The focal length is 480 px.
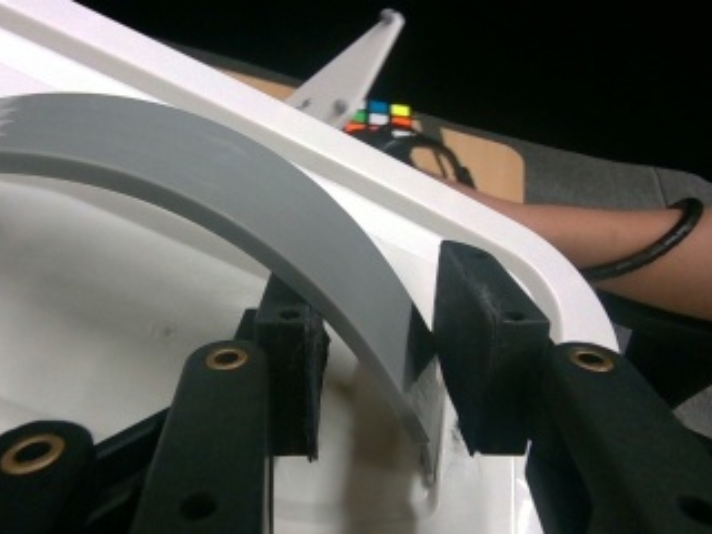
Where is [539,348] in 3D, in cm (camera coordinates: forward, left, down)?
(7.7, -2.9, 1.3)

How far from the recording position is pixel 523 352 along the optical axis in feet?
0.254

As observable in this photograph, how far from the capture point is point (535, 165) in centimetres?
139.0

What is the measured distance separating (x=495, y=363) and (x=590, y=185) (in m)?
1.488

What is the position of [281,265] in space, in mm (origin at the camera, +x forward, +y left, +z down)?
(77, 12, 0)

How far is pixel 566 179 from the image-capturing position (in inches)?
54.68

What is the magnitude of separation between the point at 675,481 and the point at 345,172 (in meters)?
0.136

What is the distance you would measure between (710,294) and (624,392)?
1.220ft

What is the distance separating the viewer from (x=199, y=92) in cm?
16.7

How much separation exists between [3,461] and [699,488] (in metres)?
0.073

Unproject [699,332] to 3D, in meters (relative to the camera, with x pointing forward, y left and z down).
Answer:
(0.386, -0.268, 0.051)

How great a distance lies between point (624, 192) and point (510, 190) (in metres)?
1.160

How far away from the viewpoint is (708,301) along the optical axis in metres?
0.365

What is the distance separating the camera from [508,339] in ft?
0.252

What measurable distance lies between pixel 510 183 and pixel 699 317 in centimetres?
18.3

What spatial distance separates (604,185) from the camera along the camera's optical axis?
1409 mm

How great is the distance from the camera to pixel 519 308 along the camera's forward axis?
0.079 m

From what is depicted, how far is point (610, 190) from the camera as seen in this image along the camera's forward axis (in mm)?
1403
